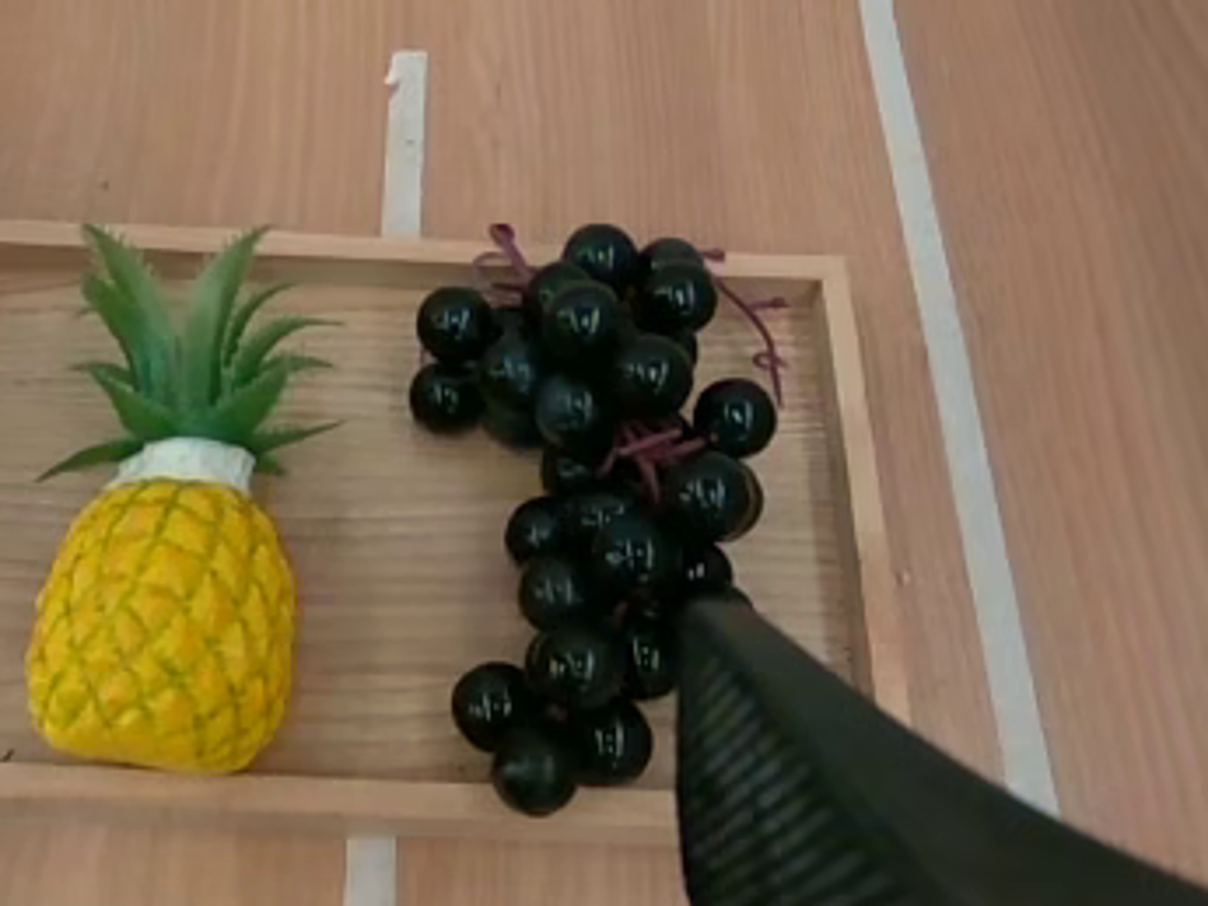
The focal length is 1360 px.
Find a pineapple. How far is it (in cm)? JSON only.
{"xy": [169, 603], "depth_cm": 29.1}
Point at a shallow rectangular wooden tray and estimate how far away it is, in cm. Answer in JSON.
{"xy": [386, 508], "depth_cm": 36.5}
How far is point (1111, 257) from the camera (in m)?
0.422
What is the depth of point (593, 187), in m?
0.432
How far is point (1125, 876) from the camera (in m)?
0.069
